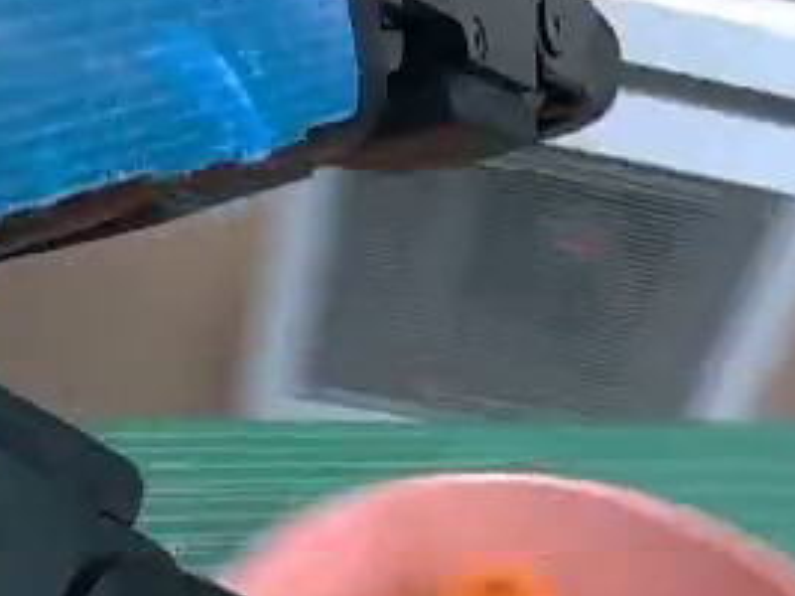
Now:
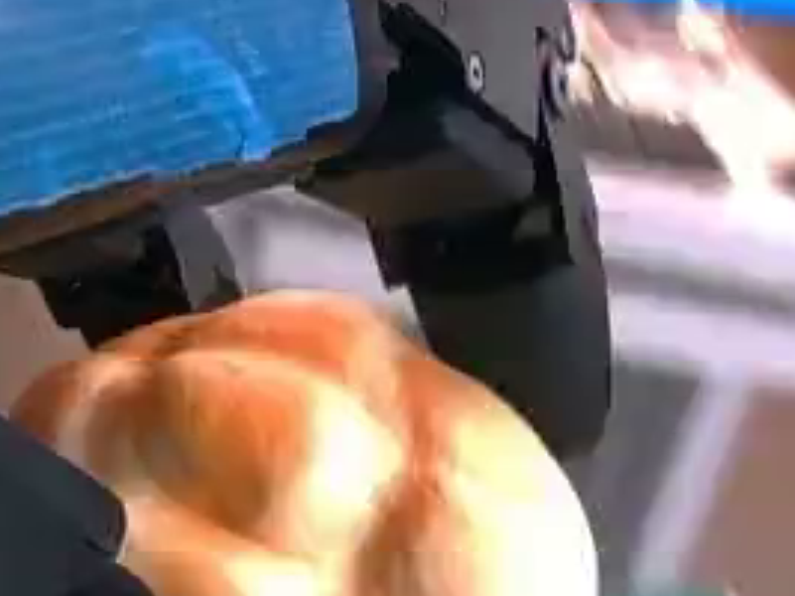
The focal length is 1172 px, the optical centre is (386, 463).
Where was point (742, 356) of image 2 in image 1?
out of view
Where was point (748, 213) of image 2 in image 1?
out of view
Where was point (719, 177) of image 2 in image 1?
out of view
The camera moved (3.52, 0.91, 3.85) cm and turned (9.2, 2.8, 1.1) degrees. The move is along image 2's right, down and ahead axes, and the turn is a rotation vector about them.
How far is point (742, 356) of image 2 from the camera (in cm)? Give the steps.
Same point in image 1: out of view, so can't triangulate
Estimated depth ≈ 109.8 cm
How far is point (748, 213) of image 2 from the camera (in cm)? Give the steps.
Same point in image 1: out of view, so can't triangulate
Estimated depth ≈ 104.0 cm
